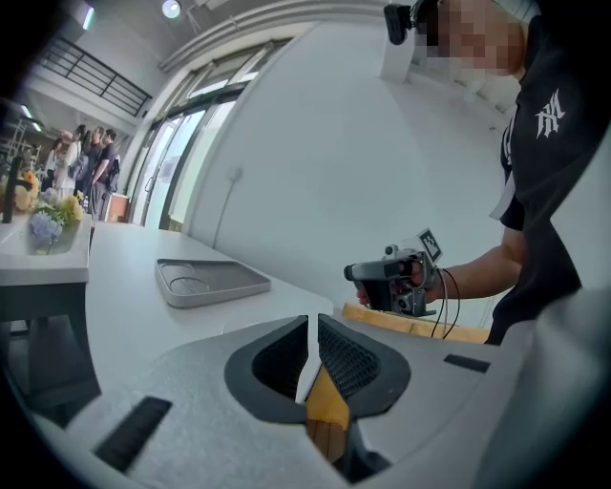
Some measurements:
Q: delta depth the spot at pixel (274, 261) vs the spot at pixel (427, 299)?
A: Approximately 56.6 cm
Q: Determine whether the tray at (210, 282) is positioned at a distance of less than 56 cm from the camera.
A: Yep
Q: Let me know how far beyond the spot at pixel (207, 269) the spot at pixel (333, 230) sits along the viewing direction.
A: Approximately 30.9 cm
Q: Give the depth of the spot at pixel (331, 113) relative to the camera.
A: Approximately 75.8 cm
Q: Tell me the distance between the camera and the spot at pixel (262, 171).
A: Approximately 81.8 cm
Q: Could you estimate how far the spot at pixel (365, 138) is from the camera?
A: Approximately 71.3 cm
